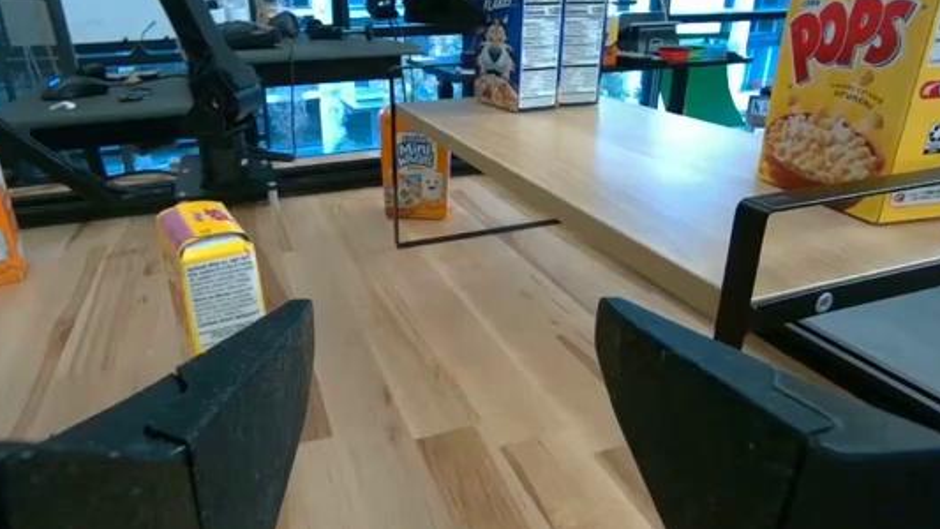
Is the yellow cereal box at (x=865, y=106) located left or right of the gripper in the camera view? Answer: right
In which vertical direction within the image would the gripper move away from the yellow cereal box at (x=865, y=106)? Answer: down
Would advancing the gripper 68 millimeters along its pointing direction carry the fingertips beyond the point level with the yellow cereal box at (x=865, y=106)? Answer: no
